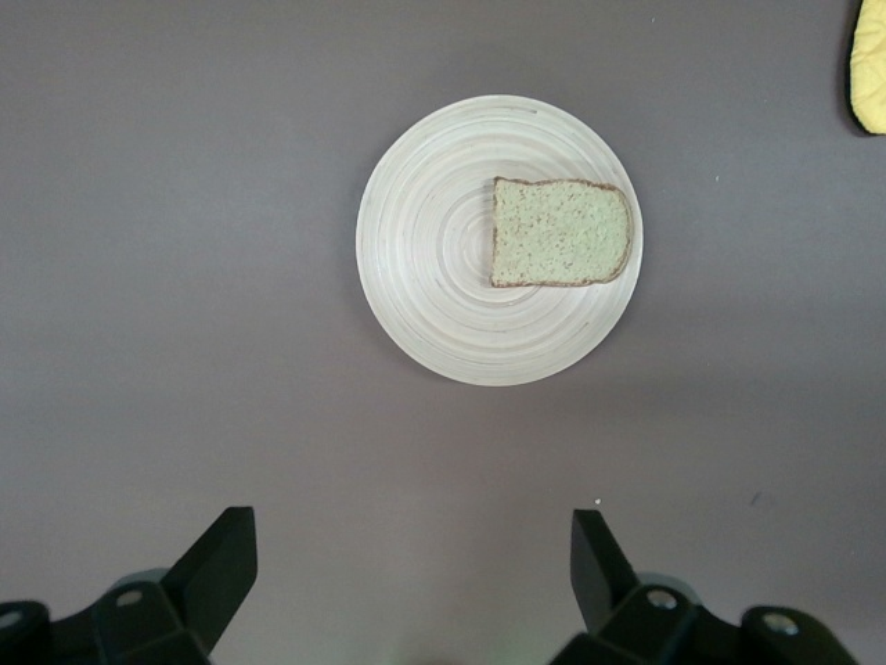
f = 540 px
The gripper must shift which way to line up with the plate at pixel (478, 333), left or right?
right
19 cm forward along the gripper axis — would that still leave it short of the plate at pixel (478, 333)?
yep
